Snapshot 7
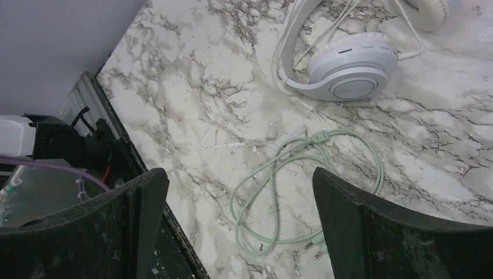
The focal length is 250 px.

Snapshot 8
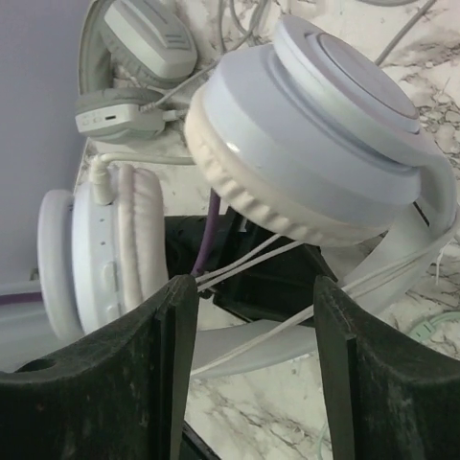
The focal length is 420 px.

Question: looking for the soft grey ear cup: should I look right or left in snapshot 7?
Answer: right

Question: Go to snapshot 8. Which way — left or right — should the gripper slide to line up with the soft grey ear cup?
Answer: left

